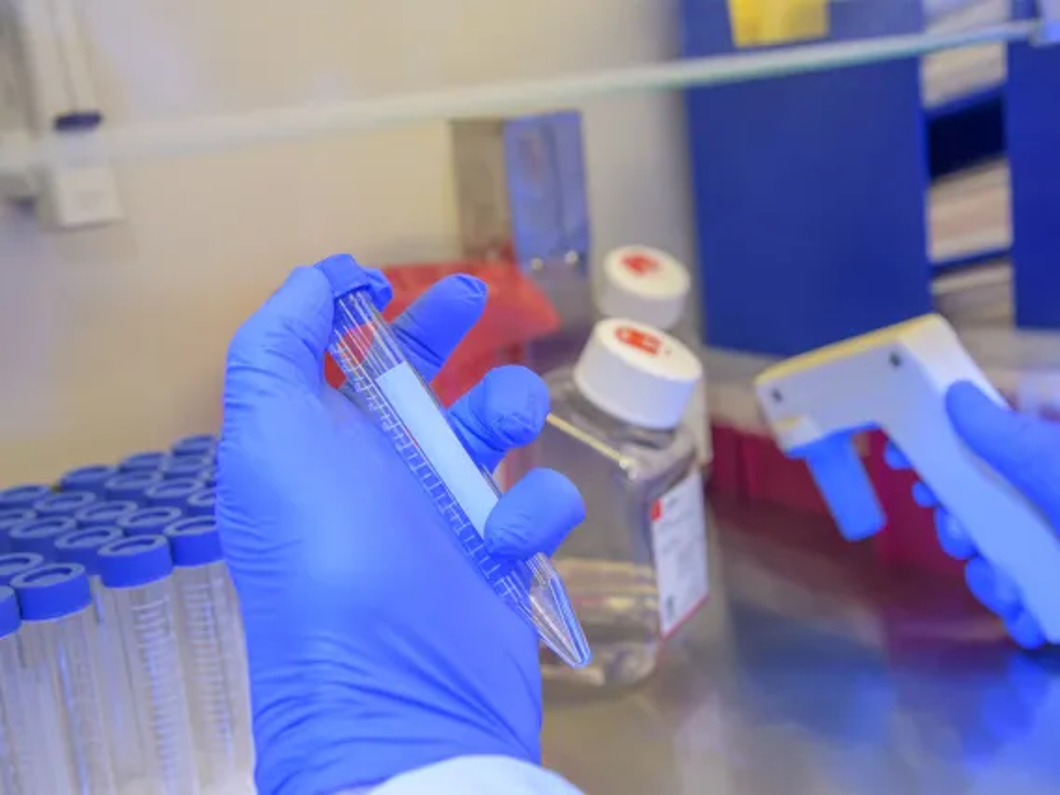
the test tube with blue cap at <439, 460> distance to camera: 51.5 cm
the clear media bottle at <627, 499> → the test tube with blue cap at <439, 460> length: 21.4 cm
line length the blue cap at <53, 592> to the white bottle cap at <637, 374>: 22.9 cm
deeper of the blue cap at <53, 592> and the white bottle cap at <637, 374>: the white bottle cap
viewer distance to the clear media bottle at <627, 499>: 71.9 cm
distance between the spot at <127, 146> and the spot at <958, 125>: 43.9 cm
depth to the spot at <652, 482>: 71.5 cm
